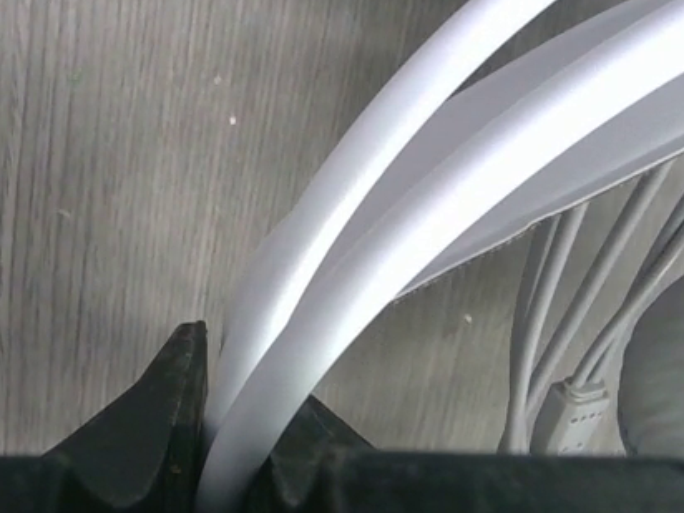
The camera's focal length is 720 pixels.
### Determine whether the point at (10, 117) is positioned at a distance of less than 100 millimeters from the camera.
No.

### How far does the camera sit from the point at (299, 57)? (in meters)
0.197 meters.

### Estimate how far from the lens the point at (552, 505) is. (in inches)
1.3 inches.

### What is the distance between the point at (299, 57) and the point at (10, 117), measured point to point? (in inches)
3.1 inches.

